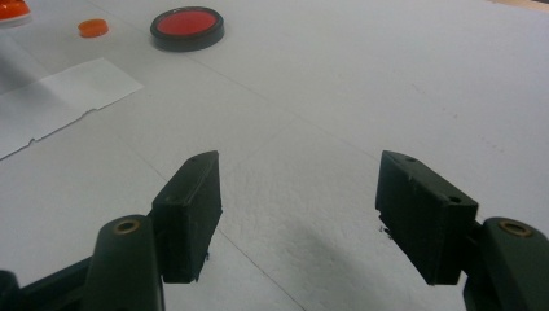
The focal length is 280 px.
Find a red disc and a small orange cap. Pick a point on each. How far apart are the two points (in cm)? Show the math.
Red disc: pixel (185, 22), depth ~ 26.9 cm
Small orange cap: pixel (93, 29), depth ~ 27.6 cm
Gap in the image plane ~ 9.3 cm
Depth gap = 27.6 - 26.9 = 0.7 cm
Distance = sqrt(gap in the image plane**2 + depth gap**2) = sqrt(9.3**2 + 0.7**2) = 9.3 cm
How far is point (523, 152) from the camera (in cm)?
16.9
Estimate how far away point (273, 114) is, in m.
0.195
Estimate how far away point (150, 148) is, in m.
0.176
